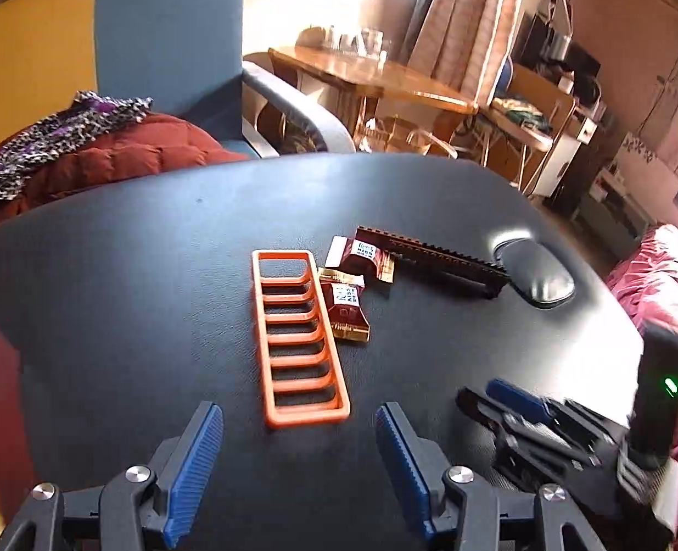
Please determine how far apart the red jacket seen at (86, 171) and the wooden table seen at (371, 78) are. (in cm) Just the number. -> 74.0
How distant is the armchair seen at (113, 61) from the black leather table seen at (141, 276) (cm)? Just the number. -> 70.7
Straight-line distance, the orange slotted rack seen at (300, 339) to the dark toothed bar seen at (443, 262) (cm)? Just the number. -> 16.4
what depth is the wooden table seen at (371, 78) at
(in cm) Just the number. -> 81.7
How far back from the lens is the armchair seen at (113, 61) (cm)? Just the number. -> 55.4
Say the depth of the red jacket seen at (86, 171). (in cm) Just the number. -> 39.1
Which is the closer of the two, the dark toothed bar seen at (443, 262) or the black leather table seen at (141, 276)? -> black leather table
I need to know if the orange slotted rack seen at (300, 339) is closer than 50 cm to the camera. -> Yep
